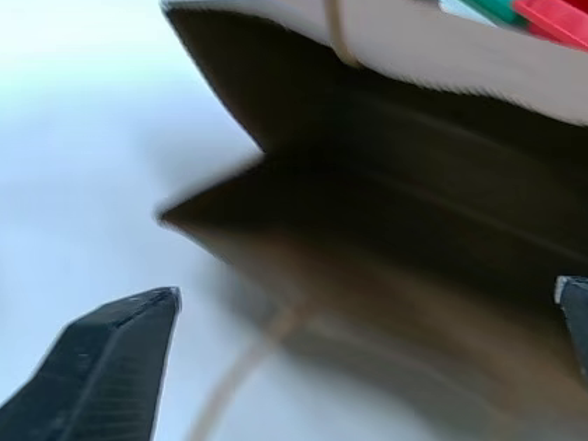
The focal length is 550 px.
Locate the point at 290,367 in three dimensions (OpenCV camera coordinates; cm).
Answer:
(-0.1, 5.8, 21.7)

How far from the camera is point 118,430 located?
72mm

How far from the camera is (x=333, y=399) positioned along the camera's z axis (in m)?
0.210

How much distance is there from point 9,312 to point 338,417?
0.475 feet

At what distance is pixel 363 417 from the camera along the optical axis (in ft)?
0.674

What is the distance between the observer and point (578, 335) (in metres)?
0.093

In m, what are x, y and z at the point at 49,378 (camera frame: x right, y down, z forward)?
(-0.029, 0.019, 0.067)

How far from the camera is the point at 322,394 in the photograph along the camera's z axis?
21.1 cm

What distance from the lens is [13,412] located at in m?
0.062

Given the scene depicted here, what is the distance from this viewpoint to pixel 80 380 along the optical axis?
6.6 cm

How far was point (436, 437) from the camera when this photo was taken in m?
0.201

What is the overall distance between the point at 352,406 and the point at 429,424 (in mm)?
30

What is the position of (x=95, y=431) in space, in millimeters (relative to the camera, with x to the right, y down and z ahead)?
(-24, 25, 66)

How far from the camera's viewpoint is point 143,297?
0.314 feet
